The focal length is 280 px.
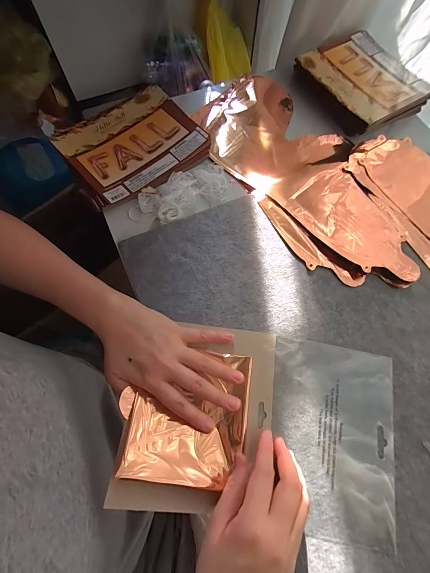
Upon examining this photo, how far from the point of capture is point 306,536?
0.285 meters

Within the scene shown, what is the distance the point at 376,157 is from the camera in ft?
1.507

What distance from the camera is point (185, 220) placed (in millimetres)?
412

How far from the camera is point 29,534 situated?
8.39 inches

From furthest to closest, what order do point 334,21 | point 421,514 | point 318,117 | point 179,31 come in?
point 179,31, point 318,117, point 334,21, point 421,514

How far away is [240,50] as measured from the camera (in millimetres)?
891

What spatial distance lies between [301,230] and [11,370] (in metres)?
0.386

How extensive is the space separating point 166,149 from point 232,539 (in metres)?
0.495

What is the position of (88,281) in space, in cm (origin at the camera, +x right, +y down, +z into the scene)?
(-14.9, -0.6, 33.0)

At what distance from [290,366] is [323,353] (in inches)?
1.83

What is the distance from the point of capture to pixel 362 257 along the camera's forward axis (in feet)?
1.256

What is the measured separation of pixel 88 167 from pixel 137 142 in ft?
0.293

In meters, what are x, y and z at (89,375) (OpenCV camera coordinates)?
(-0.182, 0.130, 0.409)

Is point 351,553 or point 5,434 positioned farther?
point 351,553

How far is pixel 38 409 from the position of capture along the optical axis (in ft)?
0.869

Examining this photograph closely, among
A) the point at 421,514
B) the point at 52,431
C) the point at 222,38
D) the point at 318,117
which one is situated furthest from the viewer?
the point at 222,38

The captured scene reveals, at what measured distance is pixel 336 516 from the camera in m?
0.292

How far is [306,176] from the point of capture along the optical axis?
44.9 cm

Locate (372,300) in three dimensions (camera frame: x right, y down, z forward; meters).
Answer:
(0.218, 0.019, 0.375)

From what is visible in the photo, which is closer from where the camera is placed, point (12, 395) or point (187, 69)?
point (12, 395)

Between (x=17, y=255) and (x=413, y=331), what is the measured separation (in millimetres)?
510

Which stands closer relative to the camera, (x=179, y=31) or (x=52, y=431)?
(x=52, y=431)

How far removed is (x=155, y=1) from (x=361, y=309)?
40.56 inches
